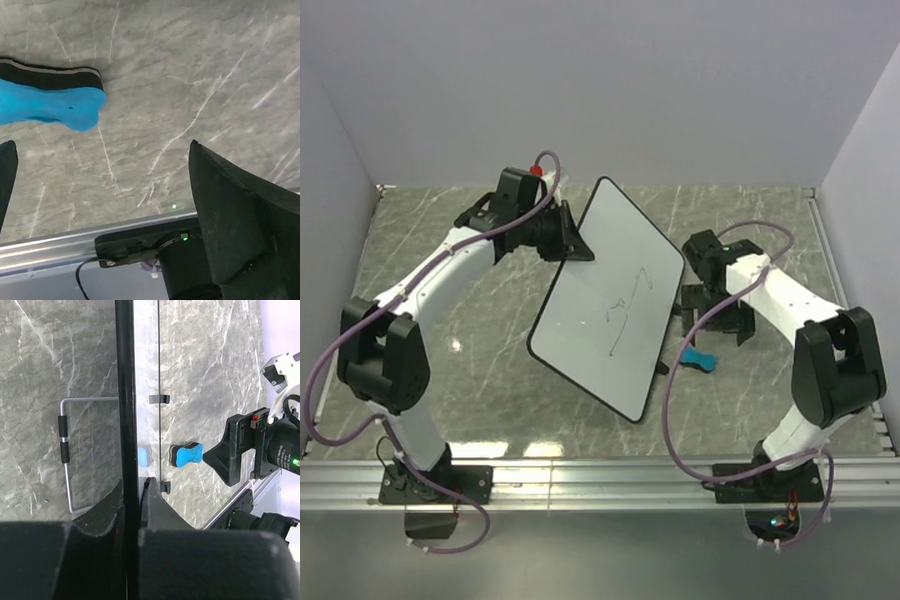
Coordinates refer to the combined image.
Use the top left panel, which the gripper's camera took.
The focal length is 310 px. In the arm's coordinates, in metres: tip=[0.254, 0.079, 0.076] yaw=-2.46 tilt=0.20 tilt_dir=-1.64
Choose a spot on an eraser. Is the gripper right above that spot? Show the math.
Eraser: pixel (42, 99)
Spot straight below the gripper: (92, 88)
Gap right in the image ≈ -0.029 m
Gap up in the image ≈ -0.002 m
Image right, in the arm's axes = (cos(yaw), sin(yaw)) = (cos(-2.46), sin(-2.46)) = (-0.777, -0.630)
Image up, in the arm's axes = (-sin(yaw), cos(yaw)) = (0.630, -0.777)
Move = gap right × image right + gap up × image up = -0.029 × (-0.777, -0.630) + (-0.002) × (0.630, -0.777) = (0.021, 0.020) m
Target = tip + move = (0.254, 0.079) + (0.021, 0.020) = (0.275, 0.099) m
Length of the move = √(0.021² + 0.020²) = 0.029 m
Lined up (within 0.02 m)? 0.029 ≥ 0.02, so no
